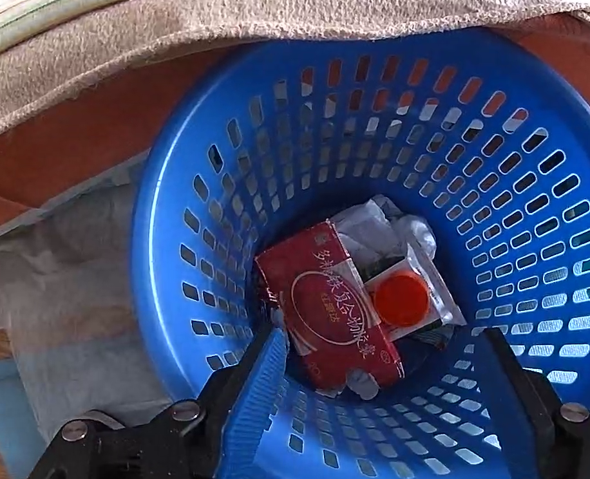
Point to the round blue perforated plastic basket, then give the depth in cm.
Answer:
(581, 239), 19.0 cm

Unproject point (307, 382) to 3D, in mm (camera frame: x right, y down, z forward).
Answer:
(7, 123, 329)

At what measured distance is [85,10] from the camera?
0.103 m

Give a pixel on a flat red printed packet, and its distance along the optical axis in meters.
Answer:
[333,310], 0.321 meters

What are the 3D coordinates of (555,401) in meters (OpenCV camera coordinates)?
(0.055, 0.037, 0.068)

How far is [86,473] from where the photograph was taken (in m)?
0.059

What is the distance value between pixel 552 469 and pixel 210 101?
17.5cm

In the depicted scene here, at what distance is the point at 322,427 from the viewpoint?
21.2cm

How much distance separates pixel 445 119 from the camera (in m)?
0.246

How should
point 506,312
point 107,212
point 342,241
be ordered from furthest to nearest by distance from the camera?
point 107,212
point 342,241
point 506,312

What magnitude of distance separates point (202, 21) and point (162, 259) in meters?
0.090

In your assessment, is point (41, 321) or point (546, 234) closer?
point (546, 234)

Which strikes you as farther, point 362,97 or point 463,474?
point 362,97

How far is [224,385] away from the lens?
0.092 meters

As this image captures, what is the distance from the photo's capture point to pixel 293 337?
1.094ft

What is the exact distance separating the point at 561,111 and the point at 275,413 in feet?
0.741

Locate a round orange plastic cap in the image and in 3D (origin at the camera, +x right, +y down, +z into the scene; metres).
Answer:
(401,300), at (0.085, 0.050, 0.311)

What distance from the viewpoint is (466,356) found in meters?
0.294

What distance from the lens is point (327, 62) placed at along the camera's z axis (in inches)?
7.88

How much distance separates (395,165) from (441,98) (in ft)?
0.311
